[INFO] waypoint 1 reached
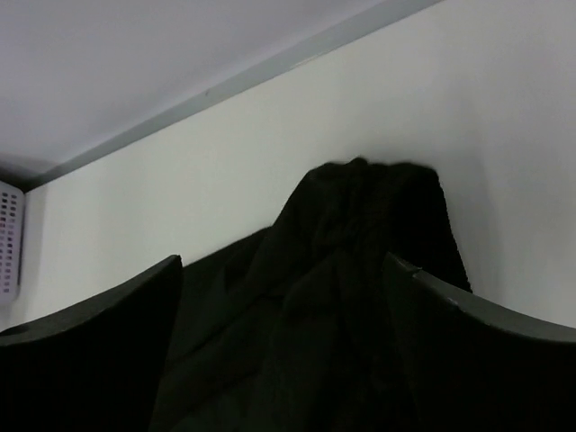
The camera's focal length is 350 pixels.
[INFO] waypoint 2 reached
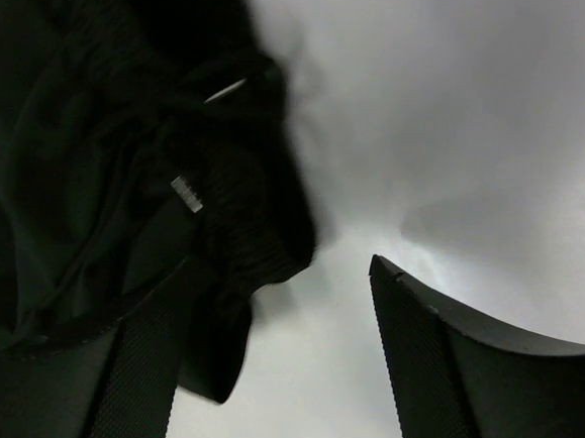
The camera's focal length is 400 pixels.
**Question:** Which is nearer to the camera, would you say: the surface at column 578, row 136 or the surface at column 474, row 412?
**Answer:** the surface at column 474, row 412

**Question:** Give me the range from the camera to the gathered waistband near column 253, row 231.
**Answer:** 16.2 cm

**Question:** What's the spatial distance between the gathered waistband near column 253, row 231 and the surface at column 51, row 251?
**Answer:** 11.5 cm

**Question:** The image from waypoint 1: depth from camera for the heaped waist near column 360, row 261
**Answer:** 24.4 cm

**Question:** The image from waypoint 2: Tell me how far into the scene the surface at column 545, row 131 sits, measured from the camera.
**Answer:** 12.9 cm

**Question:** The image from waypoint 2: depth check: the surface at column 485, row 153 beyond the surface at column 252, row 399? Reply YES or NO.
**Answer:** NO

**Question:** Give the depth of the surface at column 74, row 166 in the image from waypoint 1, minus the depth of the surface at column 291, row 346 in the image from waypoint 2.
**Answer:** 32.1 cm

